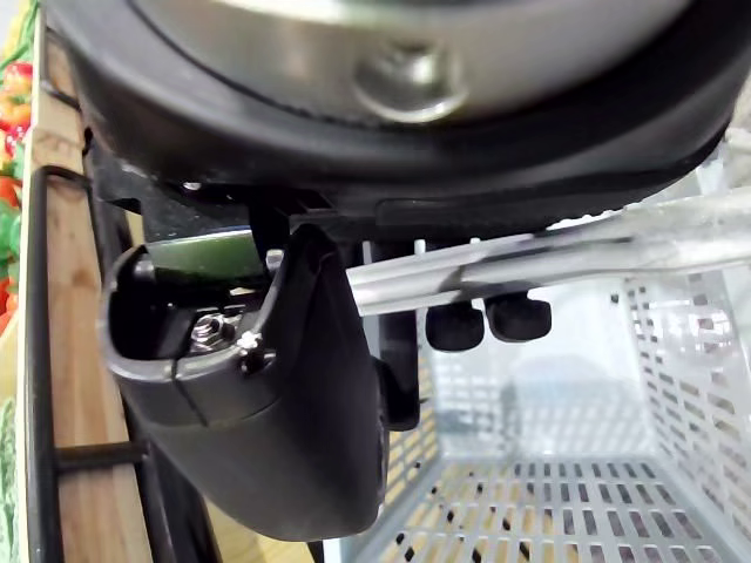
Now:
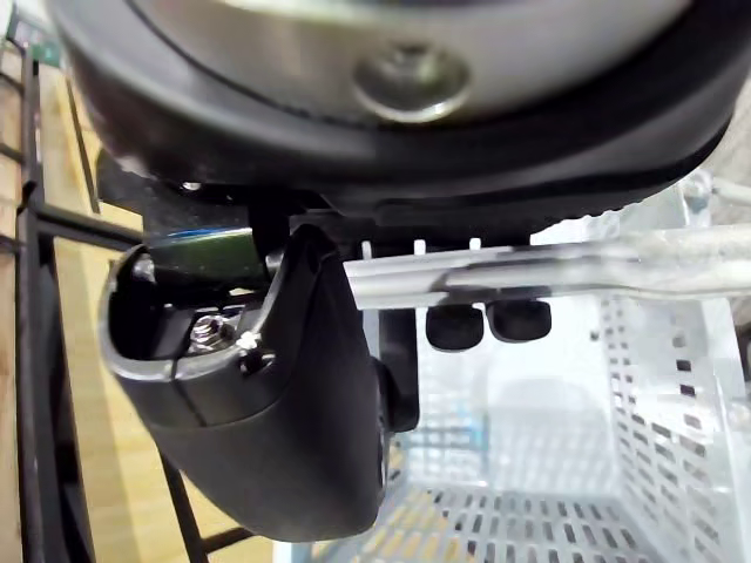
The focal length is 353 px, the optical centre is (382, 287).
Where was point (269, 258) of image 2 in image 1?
on the gripper
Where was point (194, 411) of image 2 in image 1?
on the gripper
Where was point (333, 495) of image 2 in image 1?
on the gripper
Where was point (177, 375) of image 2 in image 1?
on the gripper
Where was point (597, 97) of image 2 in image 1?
on the gripper
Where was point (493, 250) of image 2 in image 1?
moved
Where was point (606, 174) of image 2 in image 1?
on the gripper
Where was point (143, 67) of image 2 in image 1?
on the gripper
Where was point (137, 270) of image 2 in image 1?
on the gripper
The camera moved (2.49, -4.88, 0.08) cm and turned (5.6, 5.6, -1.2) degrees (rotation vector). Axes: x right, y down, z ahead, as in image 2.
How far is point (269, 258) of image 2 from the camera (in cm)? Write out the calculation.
Match in image 1: it moves with the camera, so can't triangulate
Estimated depth: about 5.9 cm
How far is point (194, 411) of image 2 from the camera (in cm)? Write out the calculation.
Match in image 1: it moves with the camera, so can't triangulate
Estimated depth: about 4.8 cm
